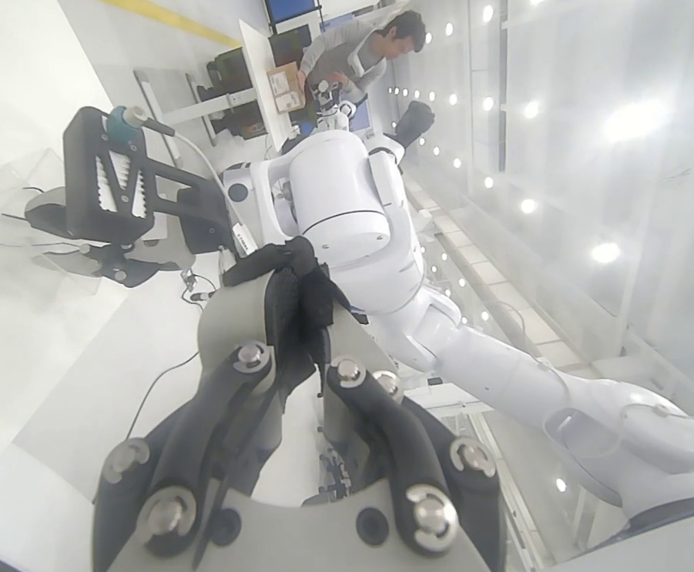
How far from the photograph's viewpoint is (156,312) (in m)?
1.405

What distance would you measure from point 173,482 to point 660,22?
190.58 inches

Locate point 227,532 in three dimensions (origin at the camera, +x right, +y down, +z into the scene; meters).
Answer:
(-0.022, 0.044, 0.059)

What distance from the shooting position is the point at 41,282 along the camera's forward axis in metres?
0.267

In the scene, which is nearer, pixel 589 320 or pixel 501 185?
pixel 589 320

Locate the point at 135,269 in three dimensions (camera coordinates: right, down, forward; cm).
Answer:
(-16.8, -1.3, 25.3)

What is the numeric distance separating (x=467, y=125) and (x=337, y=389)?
696.0 cm

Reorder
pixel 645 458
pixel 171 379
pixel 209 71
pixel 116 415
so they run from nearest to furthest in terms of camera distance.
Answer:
pixel 645 458 < pixel 116 415 < pixel 171 379 < pixel 209 71

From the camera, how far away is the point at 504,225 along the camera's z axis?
19.266ft

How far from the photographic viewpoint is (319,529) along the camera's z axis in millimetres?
61

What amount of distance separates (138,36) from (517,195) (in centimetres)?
521.6

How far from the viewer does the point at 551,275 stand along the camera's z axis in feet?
17.167

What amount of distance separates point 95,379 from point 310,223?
115.5 cm

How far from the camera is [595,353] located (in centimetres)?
493.8

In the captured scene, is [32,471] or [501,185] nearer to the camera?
[32,471]

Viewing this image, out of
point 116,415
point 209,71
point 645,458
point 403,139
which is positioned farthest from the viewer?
point 209,71

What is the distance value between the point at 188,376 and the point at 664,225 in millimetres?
4550

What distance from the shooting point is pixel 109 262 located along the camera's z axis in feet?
0.807

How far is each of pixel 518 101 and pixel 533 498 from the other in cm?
516.3

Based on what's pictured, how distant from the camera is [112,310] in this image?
34.2 cm

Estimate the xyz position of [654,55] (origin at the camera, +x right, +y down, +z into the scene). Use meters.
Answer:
(2.716, -2.073, 3.423)

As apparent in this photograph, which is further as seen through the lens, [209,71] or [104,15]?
[209,71]

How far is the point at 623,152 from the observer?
392.6 cm
